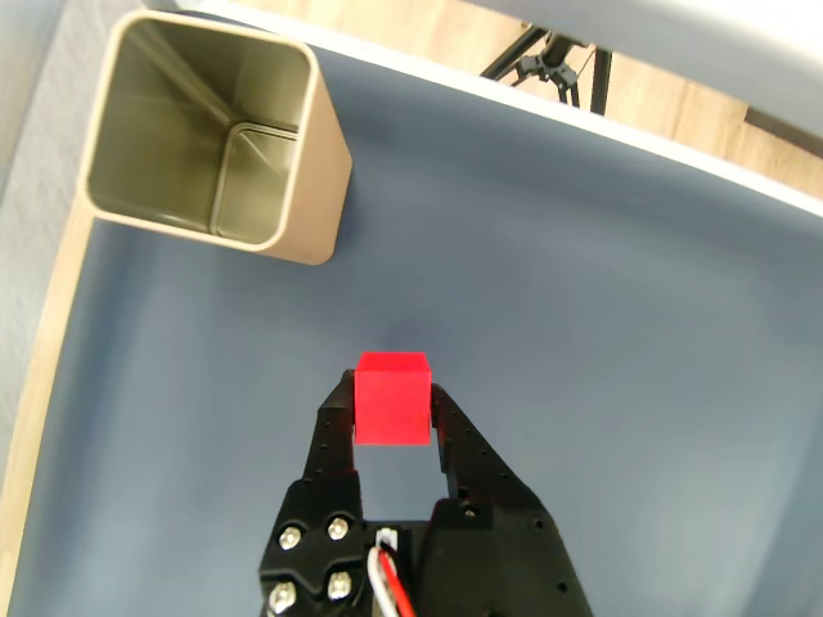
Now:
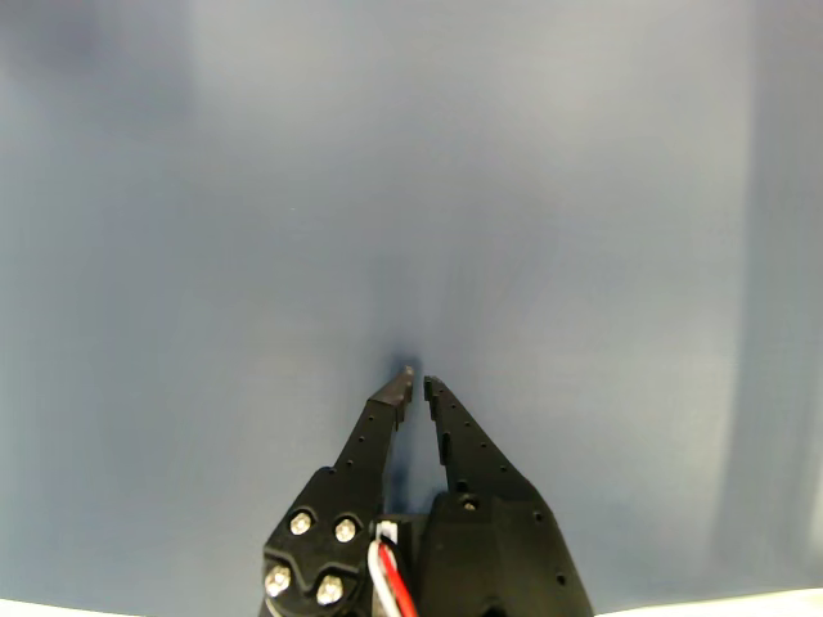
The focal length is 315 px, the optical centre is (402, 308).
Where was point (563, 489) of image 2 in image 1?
out of view
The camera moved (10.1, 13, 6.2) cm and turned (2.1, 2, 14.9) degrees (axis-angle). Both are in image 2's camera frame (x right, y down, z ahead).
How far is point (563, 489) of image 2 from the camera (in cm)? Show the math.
In image 1: out of view, so can't triangulate
Estimated depth ≈ 16.6 cm
